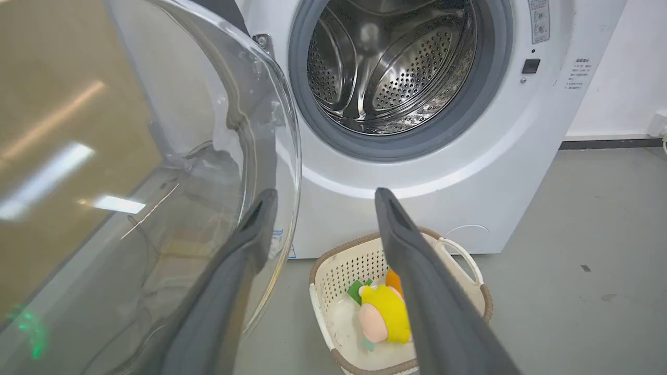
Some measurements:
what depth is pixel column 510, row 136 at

46 centimetres.

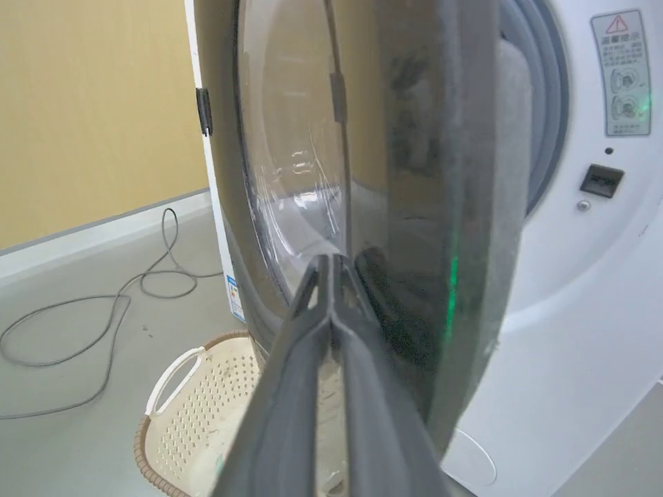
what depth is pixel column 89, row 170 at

94 centimetres.

